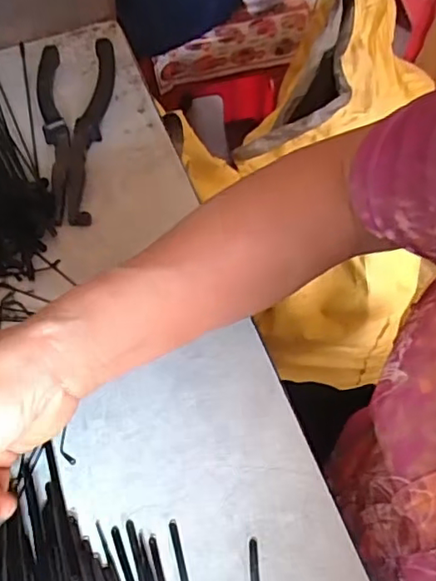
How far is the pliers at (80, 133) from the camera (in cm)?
44.3
